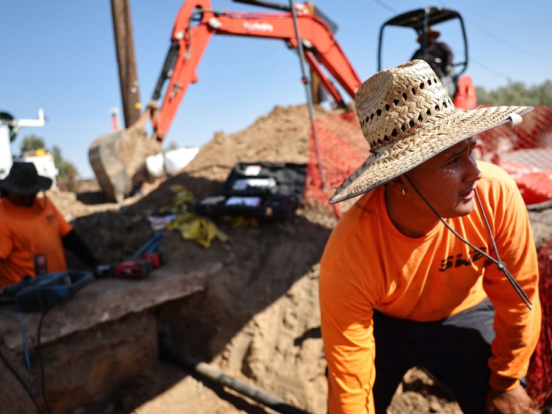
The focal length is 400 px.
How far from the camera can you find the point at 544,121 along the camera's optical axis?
415cm

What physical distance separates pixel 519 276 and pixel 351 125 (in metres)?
5.16

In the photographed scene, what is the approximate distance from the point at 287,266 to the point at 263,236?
20.9 inches

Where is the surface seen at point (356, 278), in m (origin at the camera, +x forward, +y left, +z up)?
(1.66, -0.34, -0.30)

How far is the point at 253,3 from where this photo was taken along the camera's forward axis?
5.43m

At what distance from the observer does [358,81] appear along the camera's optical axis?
6.58 m

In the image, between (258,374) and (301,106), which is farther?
(301,106)

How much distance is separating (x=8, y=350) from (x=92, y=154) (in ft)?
15.2

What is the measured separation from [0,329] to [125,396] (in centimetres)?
114

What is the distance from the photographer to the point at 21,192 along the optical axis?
11.8 ft

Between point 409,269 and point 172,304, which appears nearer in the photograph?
point 409,269

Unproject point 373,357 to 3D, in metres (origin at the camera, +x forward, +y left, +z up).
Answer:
(1.76, -0.43, -0.67)

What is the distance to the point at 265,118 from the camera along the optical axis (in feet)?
25.2

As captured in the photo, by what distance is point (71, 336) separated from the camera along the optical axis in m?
3.09

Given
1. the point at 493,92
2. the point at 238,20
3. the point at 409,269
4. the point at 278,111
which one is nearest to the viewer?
the point at 409,269

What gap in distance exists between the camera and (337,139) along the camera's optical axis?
5.58 metres

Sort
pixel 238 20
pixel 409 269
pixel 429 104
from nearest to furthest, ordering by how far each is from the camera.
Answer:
pixel 429 104 → pixel 409 269 → pixel 238 20

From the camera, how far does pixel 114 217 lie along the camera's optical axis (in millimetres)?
5095

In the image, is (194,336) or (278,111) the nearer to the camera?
(194,336)

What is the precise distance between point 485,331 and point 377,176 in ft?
3.76

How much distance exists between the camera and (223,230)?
4385 mm

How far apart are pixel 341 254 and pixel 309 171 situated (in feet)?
10.7

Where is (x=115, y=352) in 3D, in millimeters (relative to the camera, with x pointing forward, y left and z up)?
(3336, 1336, -1216)
